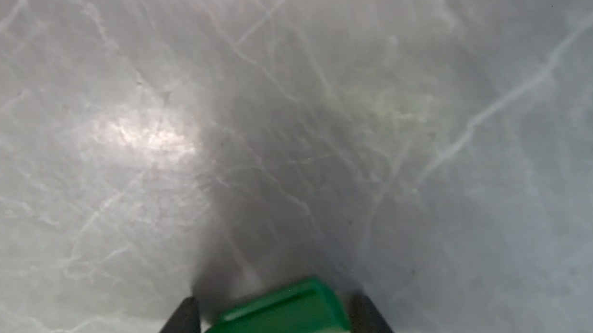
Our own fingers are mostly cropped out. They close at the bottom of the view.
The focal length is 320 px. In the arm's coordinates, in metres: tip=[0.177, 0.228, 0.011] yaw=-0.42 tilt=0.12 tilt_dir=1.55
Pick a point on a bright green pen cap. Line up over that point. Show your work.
Bright green pen cap: at (273, 324)
Where the gripper would land: (277, 314)
Gap right in the picture ≈ 0.000 m
Gap up in the picture ≈ 0.001 m
Picture right, in the arm's axes = (cos(yaw), sin(yaw)) = (cos(-0.42), sin(-0.42)) = (0.913, -0.408)
Picture up, in the arm's axes = (-sin(yaw), cos(yaw)) = (0.408, 0.913)
Move = gap right · picture right + gap up · picture up = 0.000 · (0.913, -0.408) + 0.001 · (0.408, 0.913) = (0.000, 0.001) m
Goal = tip + move = (0.177, 0.228) + (0.000, 0.001) = (0.177, 0.229) m
Length of the move = √(0.000² + 0.001²) = 0.001 m
Already lined up (within 0.02 m)? 0.001 < 0.02, so yes
